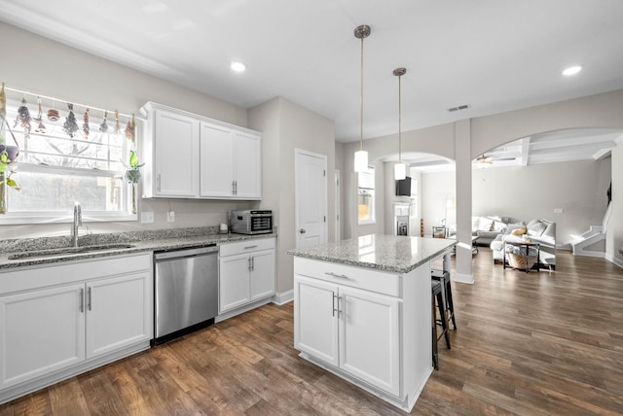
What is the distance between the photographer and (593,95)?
3.46 m

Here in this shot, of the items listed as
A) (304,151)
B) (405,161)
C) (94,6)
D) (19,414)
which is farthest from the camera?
(405,161)

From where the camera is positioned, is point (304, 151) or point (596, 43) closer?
point (596, 43)

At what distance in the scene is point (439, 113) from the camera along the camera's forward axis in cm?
411

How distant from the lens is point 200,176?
118 inches

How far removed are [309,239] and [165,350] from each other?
2141 millimetres

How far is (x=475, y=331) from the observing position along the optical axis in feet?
8.52

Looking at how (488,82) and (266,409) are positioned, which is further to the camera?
(488,82)

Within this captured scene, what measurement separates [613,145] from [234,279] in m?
8.34

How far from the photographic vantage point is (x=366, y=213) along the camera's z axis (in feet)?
22.3

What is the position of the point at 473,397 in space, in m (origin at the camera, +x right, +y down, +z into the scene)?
(1.06, 1.24, 1.70)

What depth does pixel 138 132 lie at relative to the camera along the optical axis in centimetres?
281

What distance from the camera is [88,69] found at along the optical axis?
2492 mm

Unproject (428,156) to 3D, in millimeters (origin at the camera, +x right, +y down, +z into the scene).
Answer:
(3329, -1450, 7402)

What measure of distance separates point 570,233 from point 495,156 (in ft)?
10.9

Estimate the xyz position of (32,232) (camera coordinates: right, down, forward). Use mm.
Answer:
(-2332, 208, 2182)

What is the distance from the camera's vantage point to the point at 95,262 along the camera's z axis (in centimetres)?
200

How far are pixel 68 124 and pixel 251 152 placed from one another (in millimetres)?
1811

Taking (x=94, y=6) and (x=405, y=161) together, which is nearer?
(x=94, y=6)

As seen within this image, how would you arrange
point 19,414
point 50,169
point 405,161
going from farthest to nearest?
point 405,161 > point 50,169 > point 19,414

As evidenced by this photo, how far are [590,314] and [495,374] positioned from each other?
2107mm

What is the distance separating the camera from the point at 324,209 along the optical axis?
4.13 meters

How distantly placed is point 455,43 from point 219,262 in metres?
3.16
